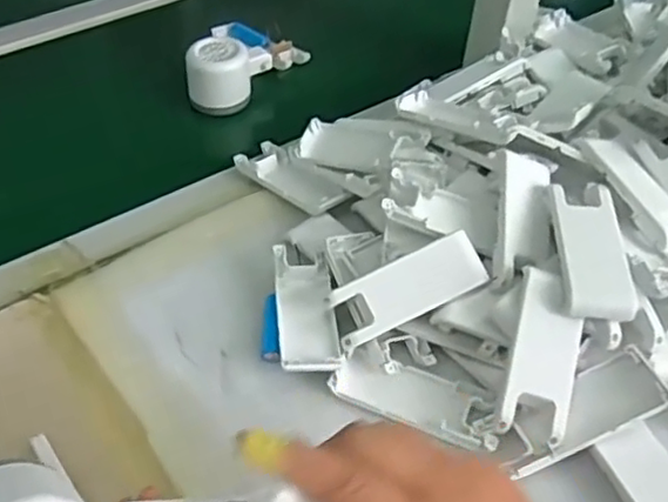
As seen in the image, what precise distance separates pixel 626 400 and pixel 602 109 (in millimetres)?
255

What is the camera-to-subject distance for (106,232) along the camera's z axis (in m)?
0.55

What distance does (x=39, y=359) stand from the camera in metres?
0.46

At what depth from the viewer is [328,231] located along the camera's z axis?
0.54 metres

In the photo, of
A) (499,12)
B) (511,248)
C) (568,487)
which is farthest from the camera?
(499,12)

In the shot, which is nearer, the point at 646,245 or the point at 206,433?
the point at 206,433

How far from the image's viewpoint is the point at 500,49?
25.28 inches

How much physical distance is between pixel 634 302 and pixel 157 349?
0.30m

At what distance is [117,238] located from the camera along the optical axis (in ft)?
1.78

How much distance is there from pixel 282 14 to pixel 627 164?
51.8 cm

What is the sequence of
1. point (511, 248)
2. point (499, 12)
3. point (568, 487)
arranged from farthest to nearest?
point (499, 12) > point (511, 248) > point (568, 487)

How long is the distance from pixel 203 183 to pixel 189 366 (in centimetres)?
17.5

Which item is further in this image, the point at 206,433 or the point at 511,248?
the point at 511,248

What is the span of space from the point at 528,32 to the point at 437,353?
33.4 centimetres

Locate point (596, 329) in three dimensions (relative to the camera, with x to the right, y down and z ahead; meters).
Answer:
(0.158, 0.048, 0.462)

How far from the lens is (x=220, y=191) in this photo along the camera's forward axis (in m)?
0.58

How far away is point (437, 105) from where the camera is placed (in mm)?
591

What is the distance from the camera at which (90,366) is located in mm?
460

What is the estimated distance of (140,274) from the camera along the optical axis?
0.52 metres

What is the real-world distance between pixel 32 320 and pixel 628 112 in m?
0.47

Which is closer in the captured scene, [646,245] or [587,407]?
[587,407]

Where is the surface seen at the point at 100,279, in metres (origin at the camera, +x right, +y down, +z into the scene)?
(-0.170, 0.021, 0.507)

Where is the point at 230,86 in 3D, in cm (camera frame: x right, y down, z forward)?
(-9.5, -14.9, 64.5)
